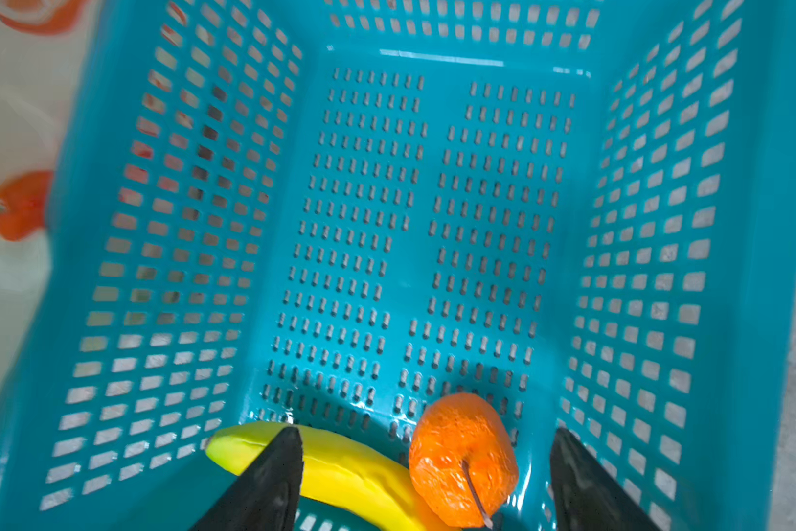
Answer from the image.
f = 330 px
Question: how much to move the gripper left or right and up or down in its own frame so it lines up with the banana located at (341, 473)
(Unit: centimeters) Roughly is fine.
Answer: left by 5 cm, down by 9 cm

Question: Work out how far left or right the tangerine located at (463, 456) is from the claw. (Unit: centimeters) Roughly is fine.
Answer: right by 2 cm

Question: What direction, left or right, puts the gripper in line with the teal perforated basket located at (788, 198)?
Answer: right

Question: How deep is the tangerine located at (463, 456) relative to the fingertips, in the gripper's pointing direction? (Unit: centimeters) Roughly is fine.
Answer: around 4 cm

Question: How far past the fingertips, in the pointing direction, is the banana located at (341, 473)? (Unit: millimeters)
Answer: around 45 mm

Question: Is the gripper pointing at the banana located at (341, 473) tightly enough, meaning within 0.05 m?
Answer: no

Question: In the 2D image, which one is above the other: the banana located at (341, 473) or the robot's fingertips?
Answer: the robot's fingertips

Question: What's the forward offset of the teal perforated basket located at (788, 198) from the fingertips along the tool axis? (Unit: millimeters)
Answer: around 27 mm

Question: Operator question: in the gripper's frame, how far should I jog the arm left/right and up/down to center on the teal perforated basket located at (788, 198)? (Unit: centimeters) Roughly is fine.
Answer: right by 10 cm, up by 6 cm

